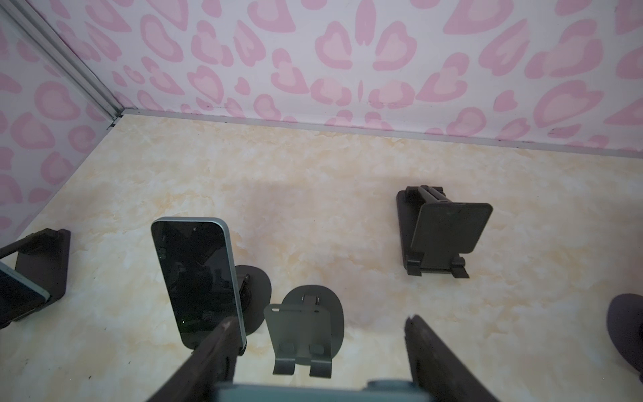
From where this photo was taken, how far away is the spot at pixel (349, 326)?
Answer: 27.2 cm
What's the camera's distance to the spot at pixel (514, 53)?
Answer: 30.1 cm
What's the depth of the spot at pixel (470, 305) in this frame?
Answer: 27.0 cm
